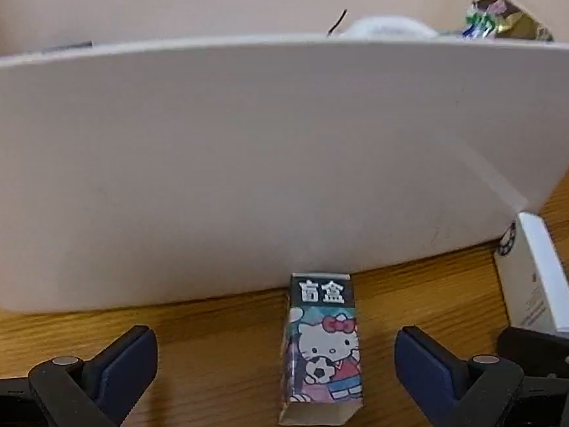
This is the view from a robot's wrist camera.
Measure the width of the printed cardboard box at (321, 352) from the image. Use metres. 0.025
